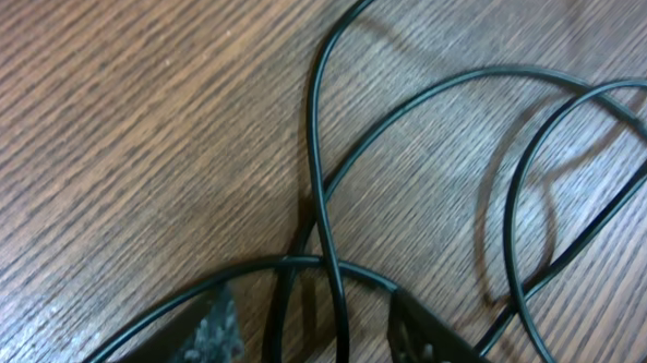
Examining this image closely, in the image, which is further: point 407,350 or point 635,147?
point 635,147

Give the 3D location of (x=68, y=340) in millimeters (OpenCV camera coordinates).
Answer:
(-66, 41, 89)

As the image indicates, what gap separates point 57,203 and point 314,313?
3.00 inches

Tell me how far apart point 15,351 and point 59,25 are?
0.277ft

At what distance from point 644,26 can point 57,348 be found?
0.23 metres

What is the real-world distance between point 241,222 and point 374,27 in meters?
0.07

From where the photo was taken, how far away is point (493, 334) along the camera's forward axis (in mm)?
120

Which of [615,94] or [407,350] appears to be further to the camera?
[615,94]

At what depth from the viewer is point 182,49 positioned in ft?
0.33

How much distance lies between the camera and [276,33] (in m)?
0.11

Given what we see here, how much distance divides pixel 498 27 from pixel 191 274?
0.433 feet

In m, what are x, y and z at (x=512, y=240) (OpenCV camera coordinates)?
(0.064, 0.020, 0.122)

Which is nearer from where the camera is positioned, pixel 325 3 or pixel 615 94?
pixel 325 3

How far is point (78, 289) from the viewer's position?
0.09 metres

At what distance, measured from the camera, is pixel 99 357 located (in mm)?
90

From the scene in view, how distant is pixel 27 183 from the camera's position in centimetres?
8.8

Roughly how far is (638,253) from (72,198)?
0.643 ft

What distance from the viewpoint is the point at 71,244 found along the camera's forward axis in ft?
0.29

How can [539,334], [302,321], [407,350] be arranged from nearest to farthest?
[407,350], [302,321], [539,334]

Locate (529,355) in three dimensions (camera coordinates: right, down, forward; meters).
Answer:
(0.072, 0.061, 0.124)

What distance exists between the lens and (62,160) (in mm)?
90

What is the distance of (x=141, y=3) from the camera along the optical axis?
0.10 meters

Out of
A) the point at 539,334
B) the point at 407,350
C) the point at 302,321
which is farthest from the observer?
the point at 539,334
